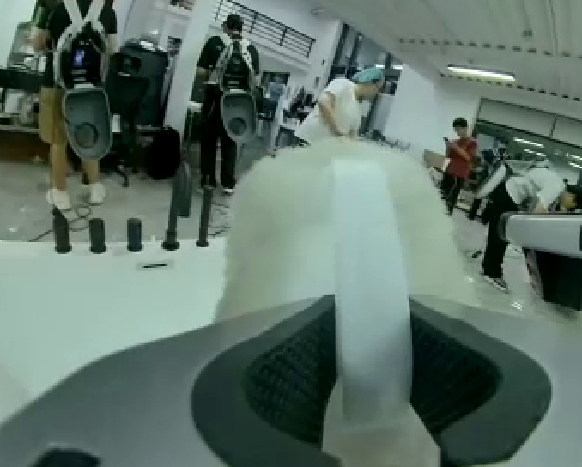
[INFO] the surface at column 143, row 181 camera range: 257 cm.
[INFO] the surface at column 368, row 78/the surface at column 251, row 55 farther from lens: The surface at column 251, row 55.
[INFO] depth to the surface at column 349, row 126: 172 cm.
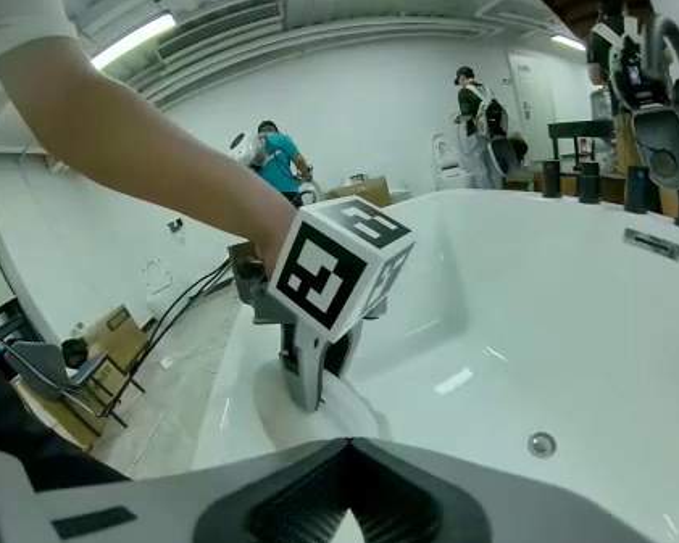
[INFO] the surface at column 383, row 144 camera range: 309 cm.
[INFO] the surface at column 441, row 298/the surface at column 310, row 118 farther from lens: The surface at column 310, row 118.
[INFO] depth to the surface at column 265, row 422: 22 cm.
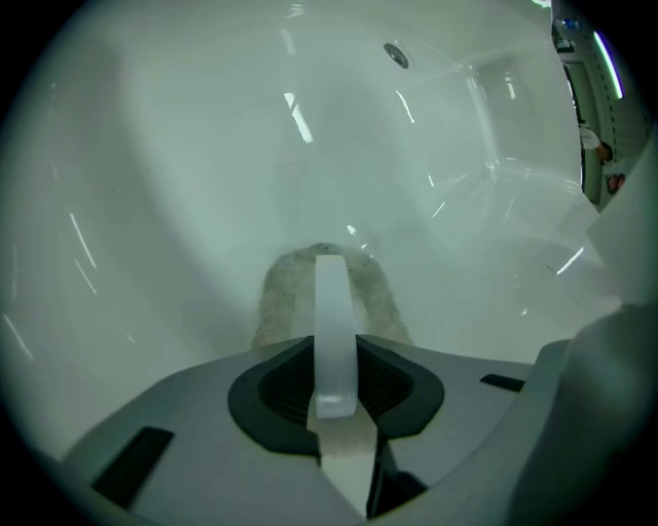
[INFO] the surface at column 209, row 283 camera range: 13 cm.
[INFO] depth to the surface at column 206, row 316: 13 cm.
